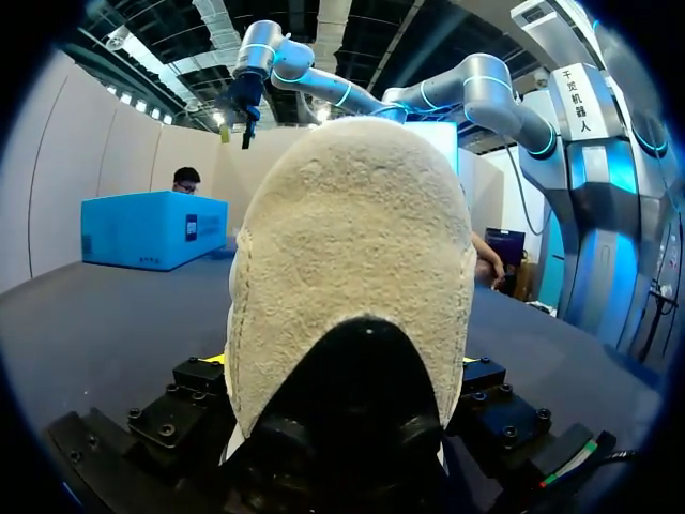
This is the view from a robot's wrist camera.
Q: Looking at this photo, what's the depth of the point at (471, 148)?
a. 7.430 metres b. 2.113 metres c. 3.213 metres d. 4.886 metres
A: c. 3.213 metres
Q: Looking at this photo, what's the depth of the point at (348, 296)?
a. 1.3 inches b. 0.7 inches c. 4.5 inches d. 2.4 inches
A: d. 2.4 inches
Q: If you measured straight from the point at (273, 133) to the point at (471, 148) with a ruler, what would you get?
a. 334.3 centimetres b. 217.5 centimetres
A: a. 334.3 centimetres
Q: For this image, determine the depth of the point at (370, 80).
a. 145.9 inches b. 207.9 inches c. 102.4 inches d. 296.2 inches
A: a. 145.9 inches
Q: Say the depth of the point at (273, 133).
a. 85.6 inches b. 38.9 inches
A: a. 85.6 inches
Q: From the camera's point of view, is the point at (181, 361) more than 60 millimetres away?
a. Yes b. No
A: a. Yes
